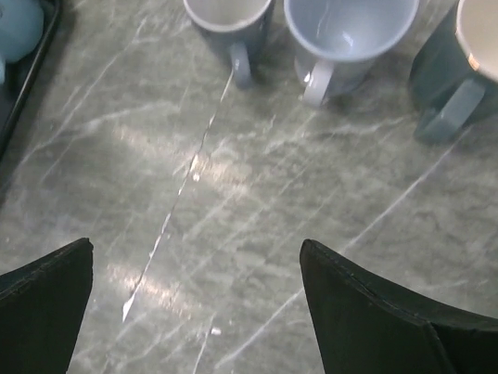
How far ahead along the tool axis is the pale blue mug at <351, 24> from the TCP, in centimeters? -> 21.6 centimeters.
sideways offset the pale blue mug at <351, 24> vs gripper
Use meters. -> Right: 0.118 meters.
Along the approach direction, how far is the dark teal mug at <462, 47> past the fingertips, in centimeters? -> 12.4 centimeters.
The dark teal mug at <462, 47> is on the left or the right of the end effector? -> Right.
